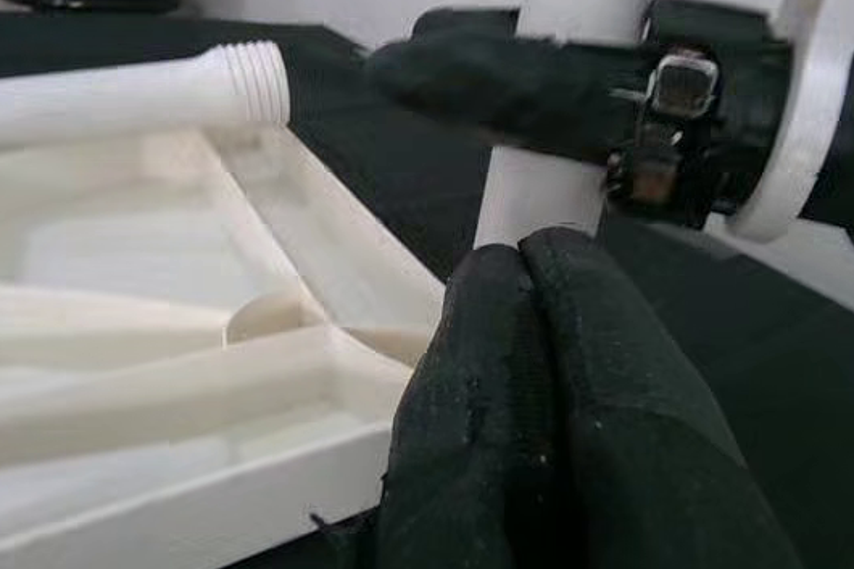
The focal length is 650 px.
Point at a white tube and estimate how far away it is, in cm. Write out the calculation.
Pixel: (232, 86)
Opposite edges: (121, 67), (127, 133)
Size in pixels = √((127 - 121)² + (133 - 67)²) = 66 px
Actual size ≈ 3.6 cm
Distance from the camera = focal length × actual size / size in pixels = 650 × 3.6 / 66 = 35.5 cm
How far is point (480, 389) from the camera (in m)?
0.063
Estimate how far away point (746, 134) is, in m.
0.156
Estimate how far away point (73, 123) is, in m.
0.330
